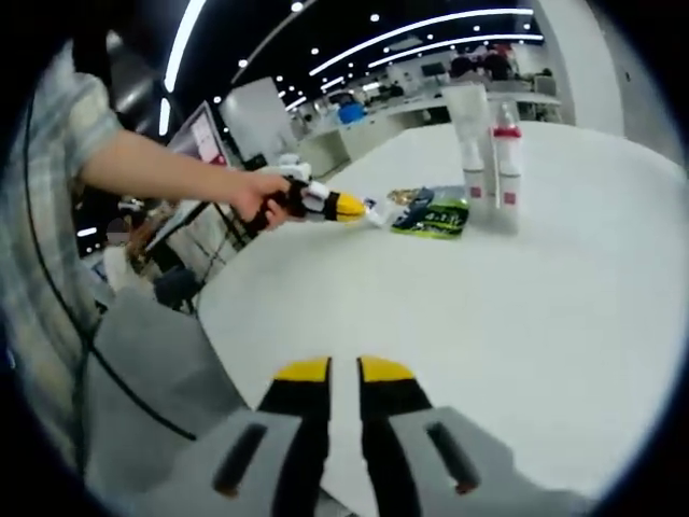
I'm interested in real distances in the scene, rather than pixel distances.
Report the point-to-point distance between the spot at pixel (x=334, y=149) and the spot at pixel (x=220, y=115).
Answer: 290.3 cm.
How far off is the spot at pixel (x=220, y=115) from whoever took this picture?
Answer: 372.6 cm.
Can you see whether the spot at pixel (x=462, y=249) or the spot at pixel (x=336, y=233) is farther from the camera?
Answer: The spot at pixel (x=336, y=233).
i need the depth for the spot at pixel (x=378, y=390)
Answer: 7.7 cm.
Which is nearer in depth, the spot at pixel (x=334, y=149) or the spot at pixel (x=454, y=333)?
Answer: The spot at pixel (x=454, y=333).
